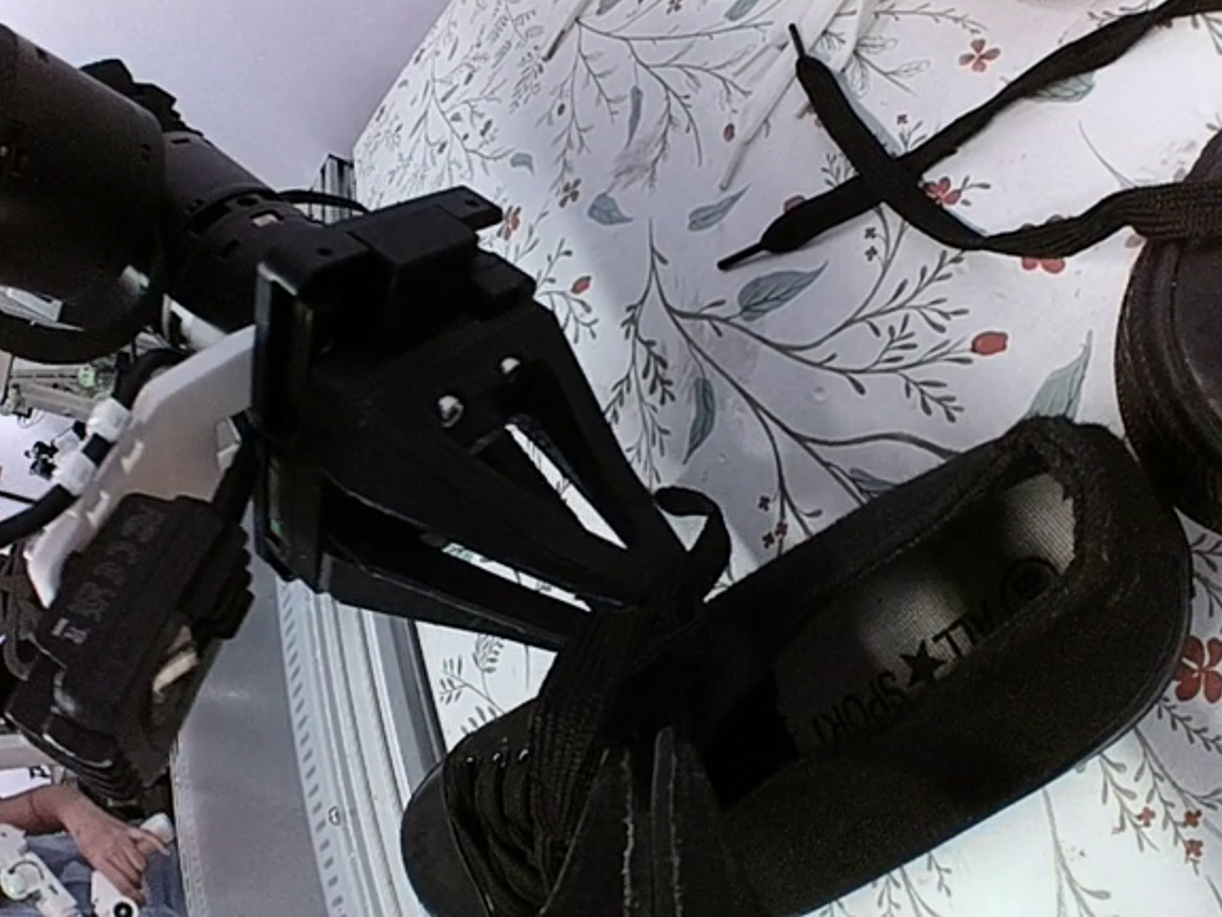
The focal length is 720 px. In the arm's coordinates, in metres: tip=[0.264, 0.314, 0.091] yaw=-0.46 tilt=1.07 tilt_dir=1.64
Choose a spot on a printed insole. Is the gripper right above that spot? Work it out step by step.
Printed insole: pixel (887, 639)
Spot straight below the gripper: (868, 736)
Offset right in the picture: about 0.008 m
Offset up in the picture: about 0.020 m
Picture right, in the arm's axes = (cos(yaw), sin(yaw)) = (cos(-0.46), sin(-0.46)) = (0.896, -0.444)
Picture up, in the arm's axes = (-sin(yaw), cos(yaw)) = (0.444, 0.896)
Move = offset right * picture right + offset up * picture up = 0.008 * (0.896, -0.444) + 0.020 * (0.444, 0.896) = (0.016, 0.014) m
Goal = tip + move = (0.264, 0.314) + (0.016, 0.014) = (0.280, 0.328) m
Length of the move = sqrt(0.016^2 + 0.014^2) = 0.021 m
Lined up (within 0.02 m)? 0.021 >= 0.02, so no
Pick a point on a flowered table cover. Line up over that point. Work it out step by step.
Flowered table cover: pixel (790, 385)
Spot straight below the gripper: (868, 736)
Offset right in the picture: about -0.022 m
Offset up in the picture: about 0.095 m
Picture right, in the arm's axes = (cos(yaw), sin(yaw)) = (cos(-0.46), sin(-0.46)) = (0.896, -0.444)
Picture up, in the arm's axes = (-sin(yaw), cos(yaw)) = (0.444, 0.896)
Move = offset right * picture right + offset up * picture up = -0.022 * (0.896, -0.444) + 0.095 * (0.444, 0.896) = (0.022, 0.095) m
Goal = tip + move = (0.264, 0.314) + (0.022, 0.095) = (0.286, 0.409) m
Length of the move = sqrt(0.022^2 + 0.095^2) = 0.098 m
Lined up already (within 0.02 m)? 0.098 >= 0.02, so no
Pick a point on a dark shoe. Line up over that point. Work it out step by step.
Dark shoe: pixel (1218, 338)
Spot straight below the gripper: (868, 736)
Offset right in the picture: about 0.086 m
Offset up in the picture: about 0.052 m
Picture right, in the arm's axes = (cos(yaw), sin(yaw)) = (cos(-0.46), sin(-0.46)) = (0.896, -0.444)
Picture up, in the arm's axes = (-sin(yaw), cos(yaw)) = (0.444, 0.896)
Move = offset right * picture right + offset up * picture up = 0.086 * (0.896, -0.444) + 0.052 * (0.444, 0.896) = (0.100, 0.008) m
Goal = tip + move = (0.264, 0.314) + (0.100, 0.008) = (0.364, 0.322) m
Length of the move = sqrt(0.100^2 + 0.008^2) = 0.100 m
Lined up already (within 0.02 m)? 0.100 >= 0.02, so no
